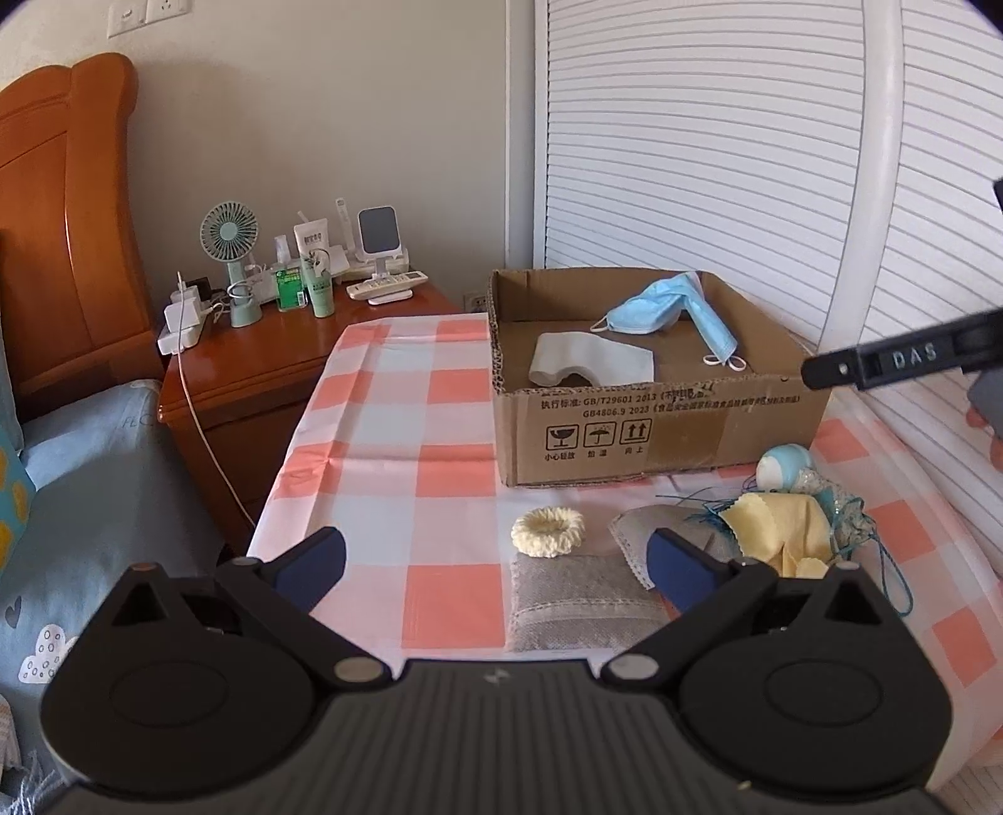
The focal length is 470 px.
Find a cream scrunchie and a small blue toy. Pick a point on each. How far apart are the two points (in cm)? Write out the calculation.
Cream scrunchie: pixel (548, 531), depth ≈ 27.4 cm
Small blue toy: pixel (784, 467), depth ≈ 27.1 cm
Gap across the image ≈ 16.6 cm
Depth gap = 27.4 - 27.1 = 0.3 cm
Distance = √(gap across the image² + depth gap²) = √(16.6² + 0.3²) = 16.6 cm
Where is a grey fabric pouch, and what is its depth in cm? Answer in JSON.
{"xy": [577, 609], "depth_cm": 22.5}
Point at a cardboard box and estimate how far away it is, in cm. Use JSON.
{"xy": [659, 433], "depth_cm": 29.6}
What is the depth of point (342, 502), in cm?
30.7
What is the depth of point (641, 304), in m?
0.44
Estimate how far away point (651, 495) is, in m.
0.31
